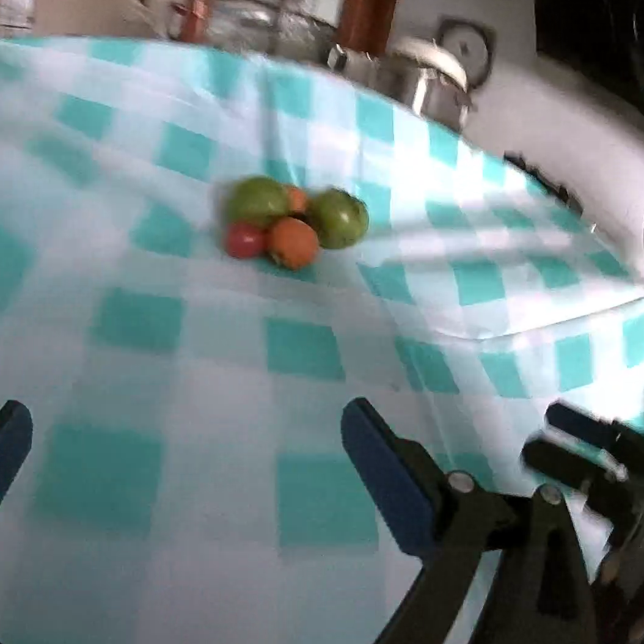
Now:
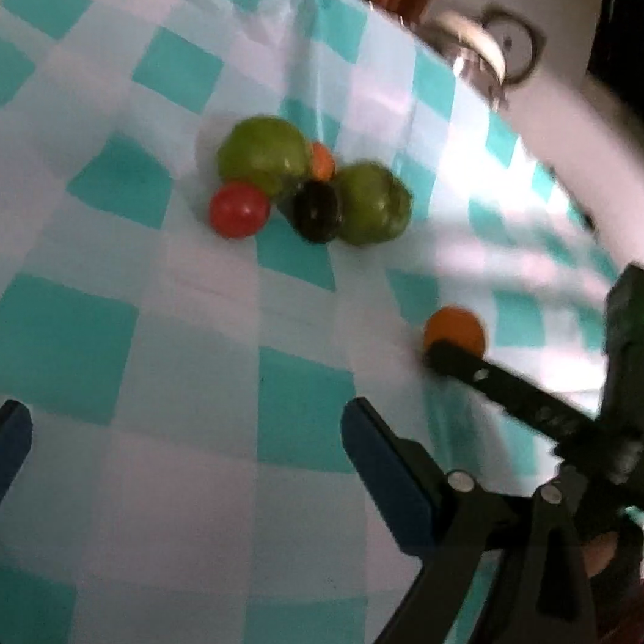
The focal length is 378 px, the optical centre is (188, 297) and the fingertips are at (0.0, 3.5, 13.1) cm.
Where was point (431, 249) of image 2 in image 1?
[395, 243]
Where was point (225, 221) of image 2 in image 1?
[238, 250]
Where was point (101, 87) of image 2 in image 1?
[133, 171]
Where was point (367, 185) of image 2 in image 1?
[332, 206]
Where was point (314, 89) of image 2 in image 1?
[282, 146]
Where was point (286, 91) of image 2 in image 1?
[263, 153]
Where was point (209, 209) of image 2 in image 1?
[226, 244]
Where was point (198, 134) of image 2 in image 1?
[209, 196]
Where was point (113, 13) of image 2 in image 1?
[132, 116]
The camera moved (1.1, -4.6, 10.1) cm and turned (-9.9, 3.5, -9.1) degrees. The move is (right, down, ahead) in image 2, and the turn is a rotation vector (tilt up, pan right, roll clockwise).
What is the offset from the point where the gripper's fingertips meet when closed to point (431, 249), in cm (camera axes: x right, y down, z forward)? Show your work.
Match in image 1: (395, 243)
Lens distortion: too large to triangulate
Depth by eye ≈ 27.3 cm
Right of the camera ≈ 20.8 cm
Down from the camera ≈ -4.1 cm
From the fingertips = (right, down, depth) - fingertips = (20.8, -4.1, 27.3) - (0.0, 3.5, 13.1) = (20.8, -7.6, 14.2) cm
Between the fingers? no
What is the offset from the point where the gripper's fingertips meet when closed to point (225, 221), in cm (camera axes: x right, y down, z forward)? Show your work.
Match in image 1: (238, 250)
Lens distortion: small
Corrected for the turn = (238, 250) rotated by (9.9, -3.5, 9.1) degrees = (228, 189)
Parallax in y = 189 - 221 = -32 px
Pixels from centre = 189 - 297 = -108 px
Depth = (focal length × move down - pixels from centre × move ahead) / parallax = (378 × (-4.6) - (-108) × 10.1) / (-32) = (-1738.8 - (-1090.8)) / (-32) = -648 / (-32) = 20.2 cm
Right of the camera = (x - centre x) × depth / focal length = (225 - 188) × 20.2 / 378 = 2.0 cm
Down from the camera = (y - centre y) × depth / focal length = (221 - 297) × 20.2 / 378 = -4.1 cm
From the fingertips = (right, down, depth) - fingertips = (2.0, -4.1, 20.2) - (0.0, 3.5, 13.1) = (2.0, -7.6, 7.1) cm
Between the fingers? no
